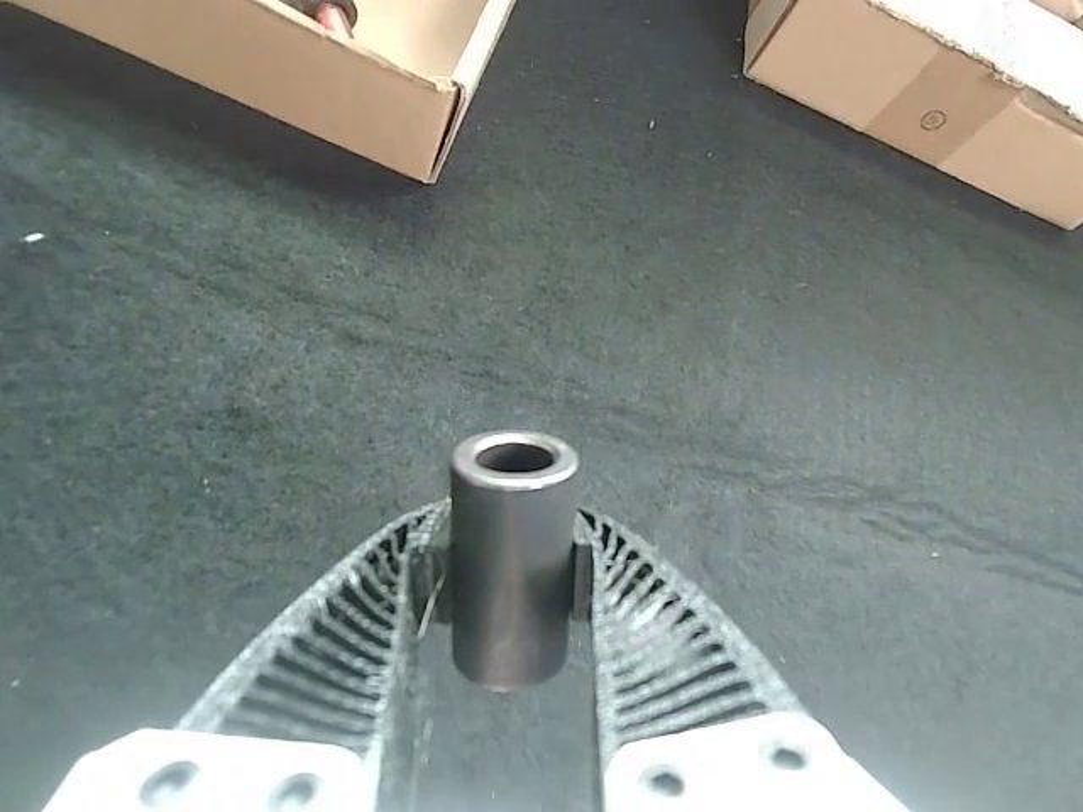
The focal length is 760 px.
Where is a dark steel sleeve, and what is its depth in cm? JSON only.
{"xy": [511, 510], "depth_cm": 11.1}
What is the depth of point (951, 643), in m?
0.25
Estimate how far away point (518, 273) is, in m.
0.25
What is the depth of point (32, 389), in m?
0.18
